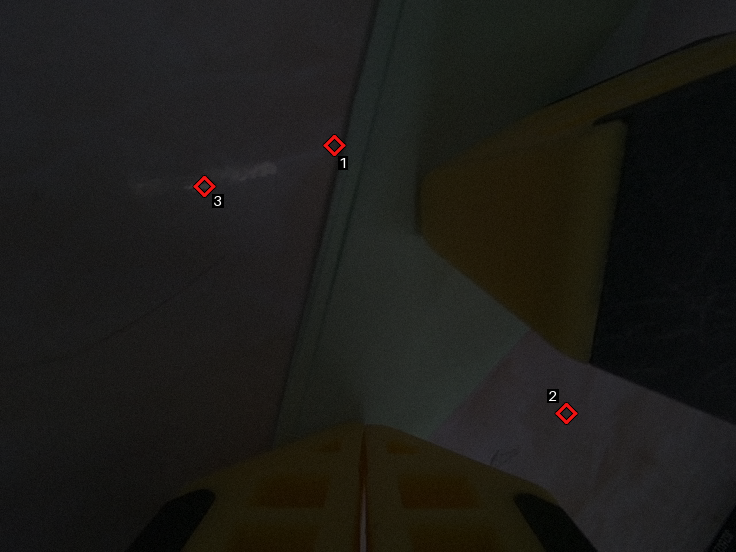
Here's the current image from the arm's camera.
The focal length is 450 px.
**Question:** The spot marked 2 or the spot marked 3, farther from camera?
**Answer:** In terms of distance to the camera, between the spot marked 2 and the spot marked 3 the larger belongs to the spot marked 2.

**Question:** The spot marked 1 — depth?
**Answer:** Measured from the camera, the spot marked 1 is 7.8 centimeters away.

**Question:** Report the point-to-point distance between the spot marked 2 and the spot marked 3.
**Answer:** The Euclidean distance from the spot marked 2 to the spot marked 3 measures 13.6 centimeters.

